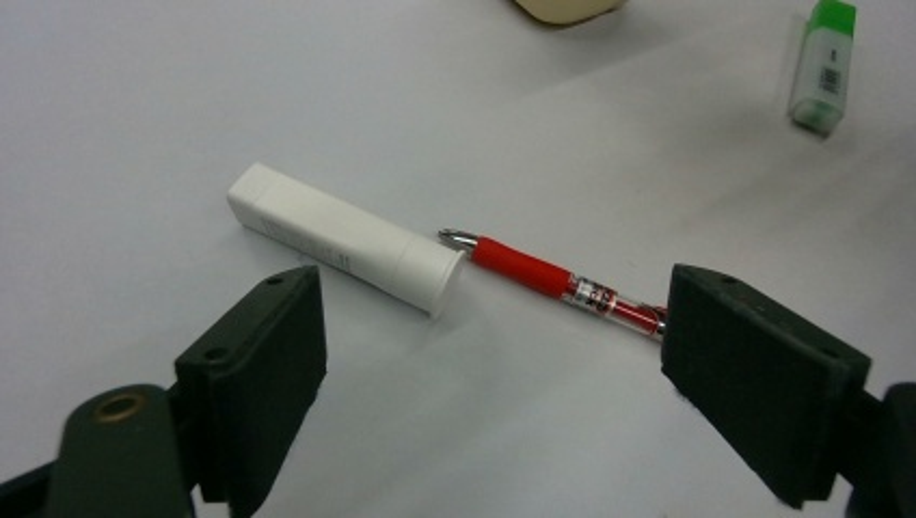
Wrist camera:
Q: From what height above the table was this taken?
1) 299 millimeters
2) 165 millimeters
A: 2
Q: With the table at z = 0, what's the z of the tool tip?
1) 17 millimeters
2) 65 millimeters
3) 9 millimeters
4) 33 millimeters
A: 2
